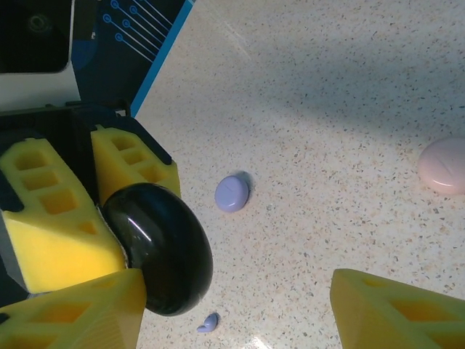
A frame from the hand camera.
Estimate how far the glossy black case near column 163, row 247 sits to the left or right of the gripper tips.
From here, 0.023 metres to the left.
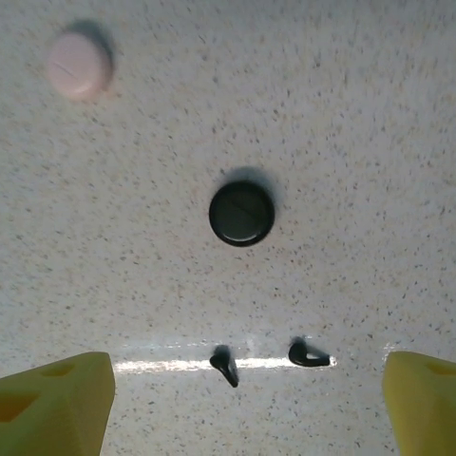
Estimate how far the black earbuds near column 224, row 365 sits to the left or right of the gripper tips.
From here, 0.016 metres to the left.
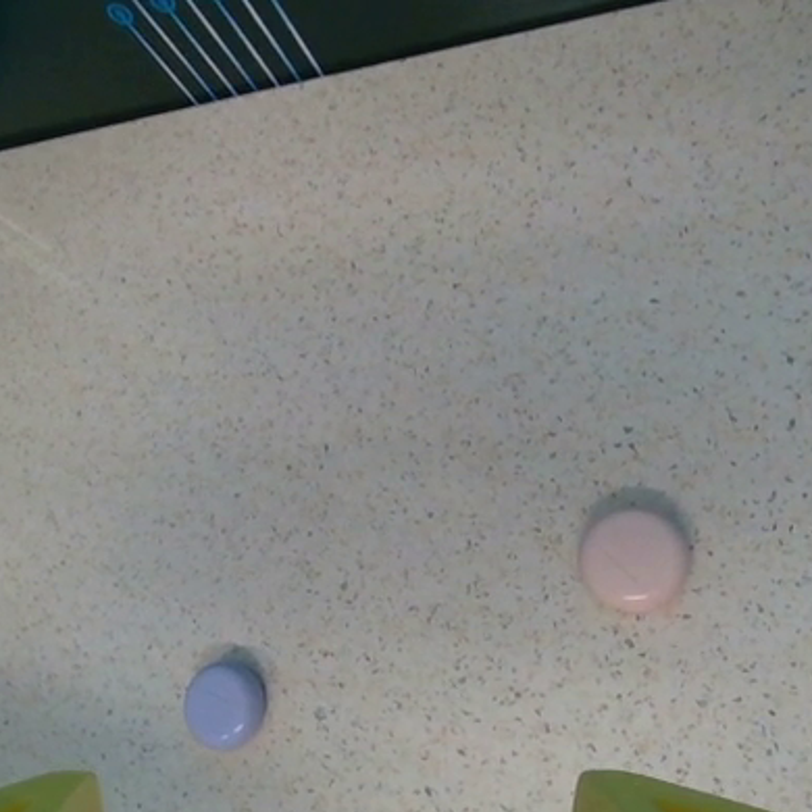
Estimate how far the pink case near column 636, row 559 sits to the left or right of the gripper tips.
From here, 0.140 metres to the right.
